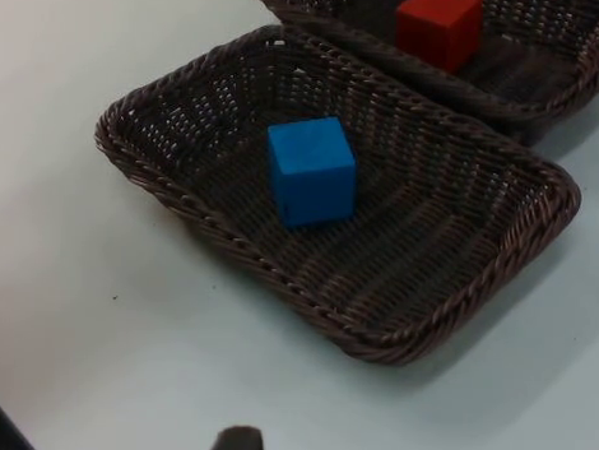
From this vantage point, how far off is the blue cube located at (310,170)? That's 0.498 metres.
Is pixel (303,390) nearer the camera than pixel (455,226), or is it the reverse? That would be pixel (303,390).
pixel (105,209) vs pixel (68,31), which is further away Pixel (68,31) is the more distant one.
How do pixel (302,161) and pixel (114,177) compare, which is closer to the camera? Pixel (302,161) is the nearer one.
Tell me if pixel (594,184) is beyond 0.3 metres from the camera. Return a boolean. true
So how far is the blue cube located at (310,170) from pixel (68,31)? Roughly 0.355 metres in a straight line.
